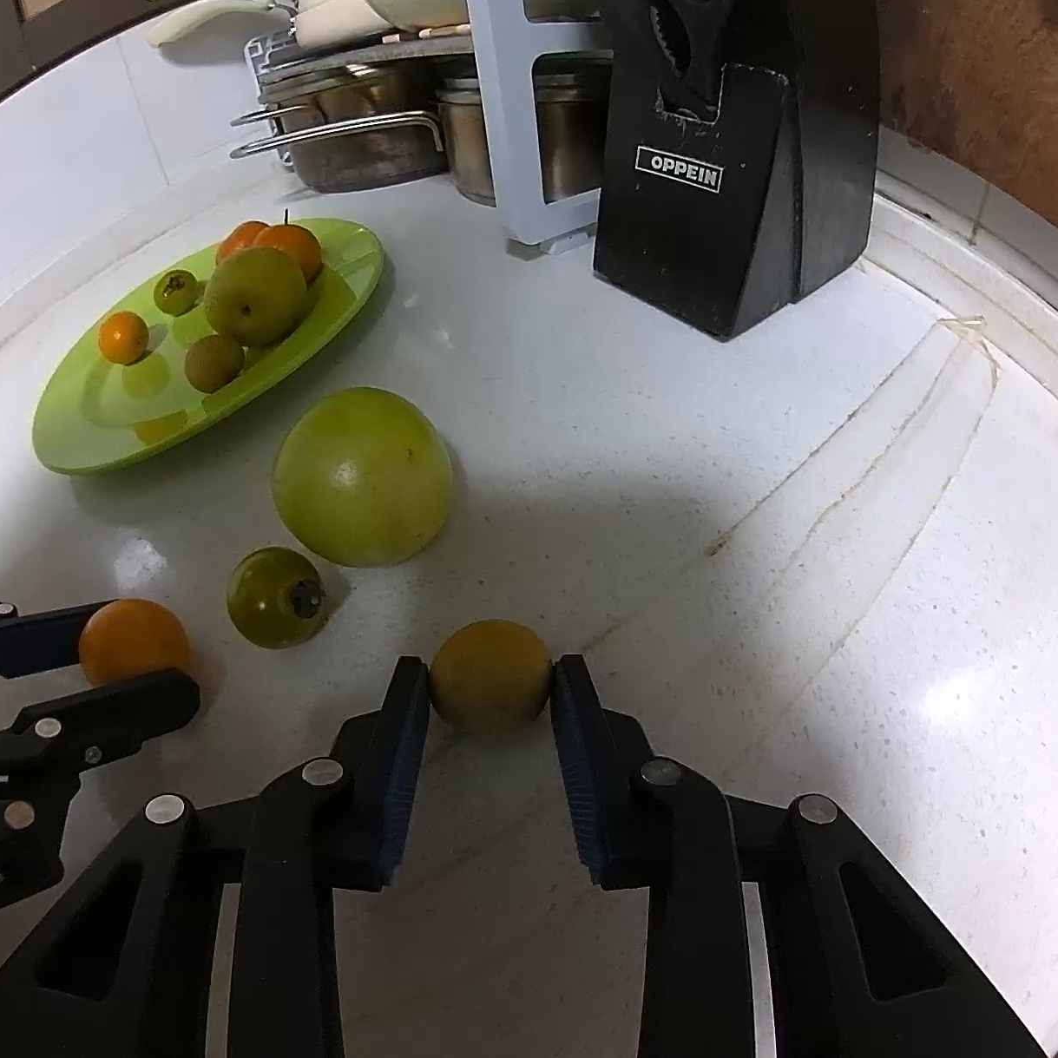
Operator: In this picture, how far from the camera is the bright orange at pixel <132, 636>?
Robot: Approximately 0.122 m.
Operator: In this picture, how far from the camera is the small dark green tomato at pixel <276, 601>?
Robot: Approximately 0.130 m.
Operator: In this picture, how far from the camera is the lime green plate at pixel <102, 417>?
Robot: Approximately 0.221 m.
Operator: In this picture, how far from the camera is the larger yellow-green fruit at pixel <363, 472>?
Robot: Approximately 0.126 m.
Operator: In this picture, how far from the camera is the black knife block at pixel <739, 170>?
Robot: Approximately 0.149 m.
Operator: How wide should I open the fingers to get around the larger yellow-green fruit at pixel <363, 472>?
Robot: 0.046 m wide.
